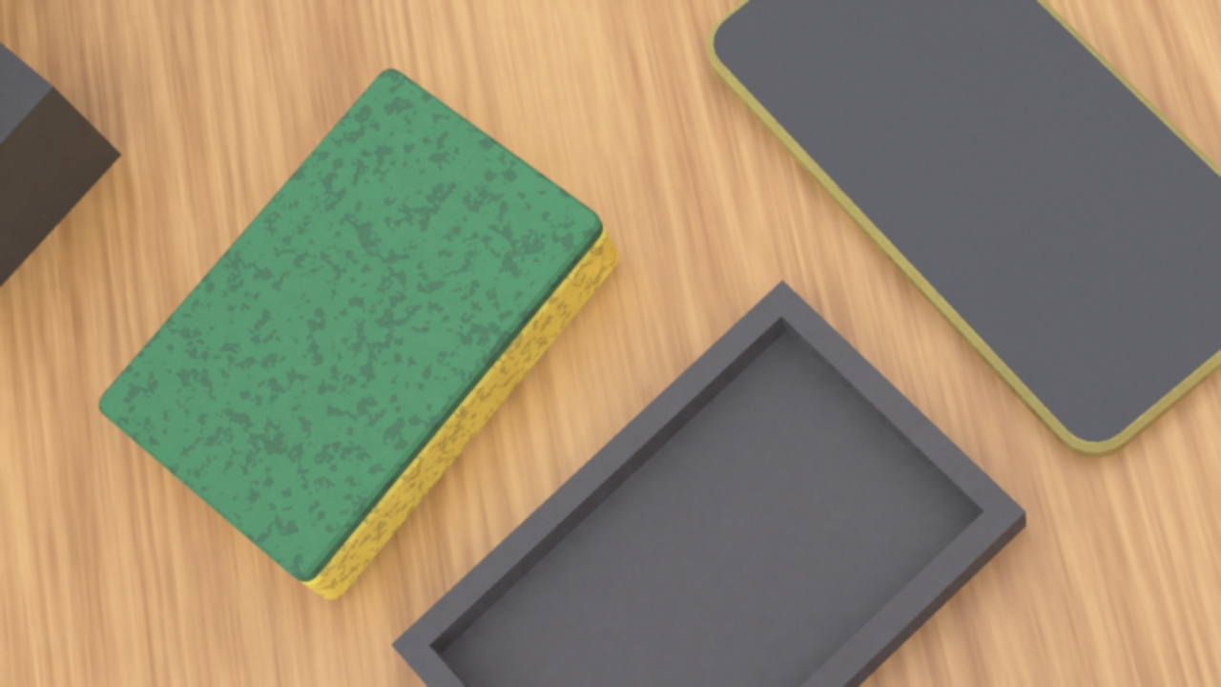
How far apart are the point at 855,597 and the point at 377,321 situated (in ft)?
0.432

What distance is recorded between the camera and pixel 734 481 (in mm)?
510

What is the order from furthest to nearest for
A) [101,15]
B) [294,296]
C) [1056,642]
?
[101,15], [294,296], [1056,642]

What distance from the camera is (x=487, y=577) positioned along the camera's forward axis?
503mm

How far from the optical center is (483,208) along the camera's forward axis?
520mm

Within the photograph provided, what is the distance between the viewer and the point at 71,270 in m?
0.567

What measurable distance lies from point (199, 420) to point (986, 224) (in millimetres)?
196

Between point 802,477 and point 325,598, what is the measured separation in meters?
0.121

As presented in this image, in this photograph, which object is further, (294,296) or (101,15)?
(101,15)

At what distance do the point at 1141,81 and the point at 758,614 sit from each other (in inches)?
6.39

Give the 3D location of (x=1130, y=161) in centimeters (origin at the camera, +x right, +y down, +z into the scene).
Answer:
(12.5, -4.4, 51.2)

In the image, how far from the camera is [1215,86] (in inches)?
20.57

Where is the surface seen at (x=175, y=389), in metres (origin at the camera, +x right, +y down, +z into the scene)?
(-0.106, 0.011, 0.520)

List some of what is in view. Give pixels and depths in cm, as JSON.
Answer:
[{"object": "sponge", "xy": [361, 331], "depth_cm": 51.6}]

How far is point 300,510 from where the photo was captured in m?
0.504

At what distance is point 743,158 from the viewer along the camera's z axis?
0.540 metres

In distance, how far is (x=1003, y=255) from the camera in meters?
0.510

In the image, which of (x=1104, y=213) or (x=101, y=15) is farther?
(x=101, y=15)
